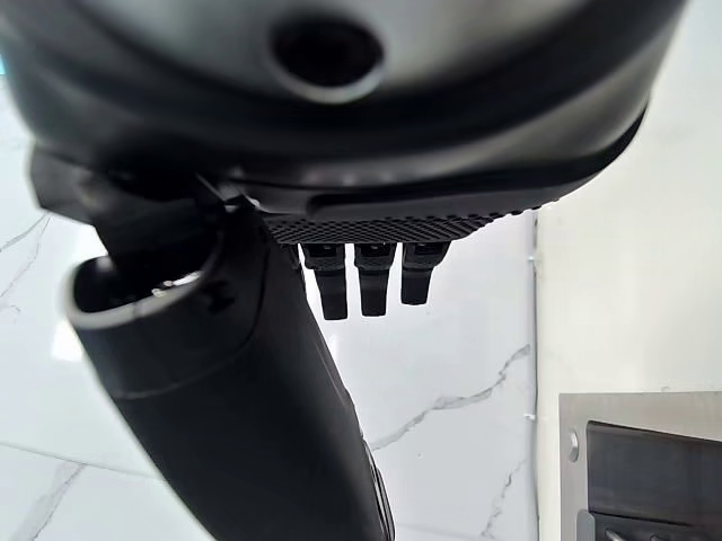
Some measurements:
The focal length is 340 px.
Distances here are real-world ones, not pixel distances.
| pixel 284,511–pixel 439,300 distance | 47.4cm |
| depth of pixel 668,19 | 6.0cm |
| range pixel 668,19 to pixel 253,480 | 11.6cm |
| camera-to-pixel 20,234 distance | 52.3cm |
